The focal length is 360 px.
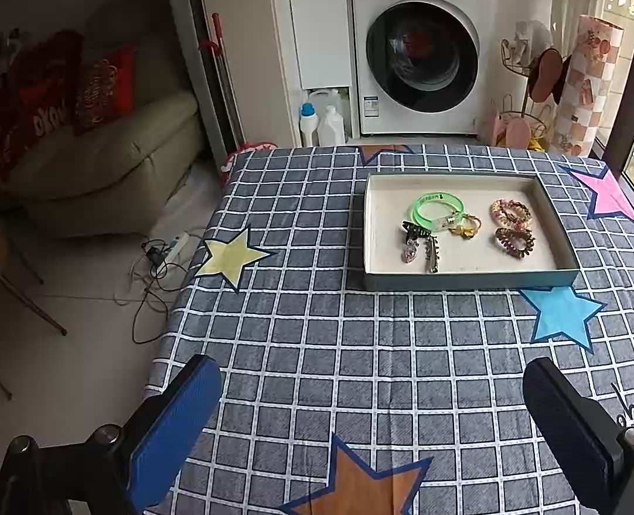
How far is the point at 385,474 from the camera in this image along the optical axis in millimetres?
304

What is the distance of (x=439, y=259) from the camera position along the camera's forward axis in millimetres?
466

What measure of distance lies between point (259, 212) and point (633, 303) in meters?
0.59

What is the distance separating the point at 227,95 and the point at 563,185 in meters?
1.16

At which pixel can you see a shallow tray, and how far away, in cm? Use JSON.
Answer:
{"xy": [552, 222], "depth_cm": 45.6}

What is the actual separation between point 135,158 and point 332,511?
1146mm

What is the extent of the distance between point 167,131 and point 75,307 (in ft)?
2.66

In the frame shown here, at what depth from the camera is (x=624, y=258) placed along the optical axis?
16.12 inches

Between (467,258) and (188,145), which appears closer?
(467,258)

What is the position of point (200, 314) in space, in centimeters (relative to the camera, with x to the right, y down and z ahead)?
(-16.0, 7.7, 47.1)

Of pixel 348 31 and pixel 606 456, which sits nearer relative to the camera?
pixel 606 456

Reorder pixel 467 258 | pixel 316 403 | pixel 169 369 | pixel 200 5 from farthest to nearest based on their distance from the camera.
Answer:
pixel 200 5 > pixel 467 258 > pixel 169 369 > pixel 316 403

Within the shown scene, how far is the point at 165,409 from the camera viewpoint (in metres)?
0.08

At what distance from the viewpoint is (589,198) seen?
505 mm

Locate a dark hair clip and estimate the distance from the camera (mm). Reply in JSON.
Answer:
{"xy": [432, 256], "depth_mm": 465}

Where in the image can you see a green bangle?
(437,208)

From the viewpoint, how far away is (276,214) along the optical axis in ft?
1.91

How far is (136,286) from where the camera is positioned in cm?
129.0

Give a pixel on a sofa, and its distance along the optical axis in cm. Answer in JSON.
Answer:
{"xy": [102, 159], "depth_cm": 108.0}

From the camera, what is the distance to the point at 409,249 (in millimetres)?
478

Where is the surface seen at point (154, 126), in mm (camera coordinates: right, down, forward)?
(-588, -453, 1131)
